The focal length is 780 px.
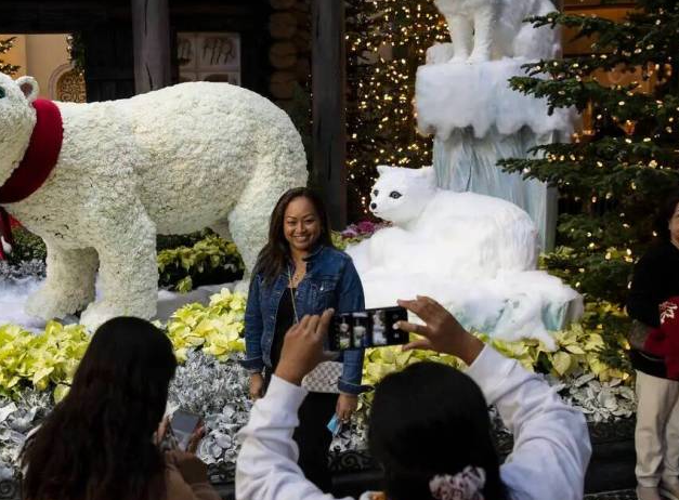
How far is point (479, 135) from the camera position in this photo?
5.19 meters

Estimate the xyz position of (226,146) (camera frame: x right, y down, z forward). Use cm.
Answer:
(-58, -53, 397)

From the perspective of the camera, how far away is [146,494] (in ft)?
4.05

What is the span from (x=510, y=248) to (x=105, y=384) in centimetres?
282

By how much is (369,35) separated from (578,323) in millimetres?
5854

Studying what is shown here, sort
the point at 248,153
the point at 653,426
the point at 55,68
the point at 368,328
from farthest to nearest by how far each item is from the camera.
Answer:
the point at 55,68 → the point at 248,153 → the point at 653,426 → the point at 368,328

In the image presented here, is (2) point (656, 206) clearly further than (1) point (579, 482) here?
Yes

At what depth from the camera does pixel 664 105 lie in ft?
10.1

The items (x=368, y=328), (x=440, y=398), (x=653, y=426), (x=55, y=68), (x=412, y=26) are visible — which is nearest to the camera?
(x=440, y=398)

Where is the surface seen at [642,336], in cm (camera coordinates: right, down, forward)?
(108, 30, 287)

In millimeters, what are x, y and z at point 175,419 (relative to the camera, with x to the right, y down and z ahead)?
(-344, 356, 1650)

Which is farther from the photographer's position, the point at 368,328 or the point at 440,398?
the point at 368,328

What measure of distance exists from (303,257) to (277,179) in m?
1.88

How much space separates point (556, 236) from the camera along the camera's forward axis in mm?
6211

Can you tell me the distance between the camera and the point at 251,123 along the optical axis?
13.4 ft

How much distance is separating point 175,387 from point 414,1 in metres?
6.18

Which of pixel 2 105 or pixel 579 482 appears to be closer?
pixel 579 482

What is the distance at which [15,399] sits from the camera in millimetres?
3069

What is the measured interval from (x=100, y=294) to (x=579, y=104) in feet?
10.1

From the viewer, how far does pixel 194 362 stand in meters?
3.41

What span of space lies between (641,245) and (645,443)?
94 cm

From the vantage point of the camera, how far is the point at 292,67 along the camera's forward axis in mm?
7889

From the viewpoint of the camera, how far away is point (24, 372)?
3.13m
